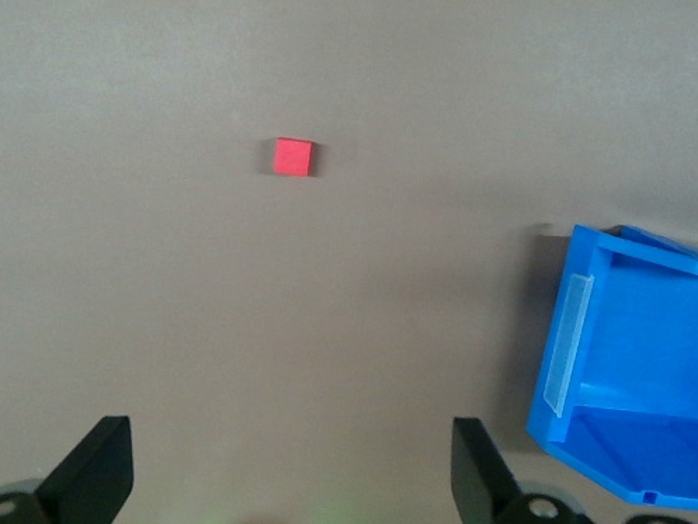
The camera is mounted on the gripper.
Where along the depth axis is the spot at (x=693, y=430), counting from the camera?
63.0 cm

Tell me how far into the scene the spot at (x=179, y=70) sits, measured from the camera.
54.7 cm

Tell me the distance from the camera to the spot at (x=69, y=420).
64.7 cm

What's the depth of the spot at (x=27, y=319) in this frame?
61.4 cm

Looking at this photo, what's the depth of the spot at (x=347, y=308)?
61.3 cm

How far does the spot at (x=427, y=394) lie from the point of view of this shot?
63.9 cm

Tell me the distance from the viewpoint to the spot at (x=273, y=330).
61.9 cm

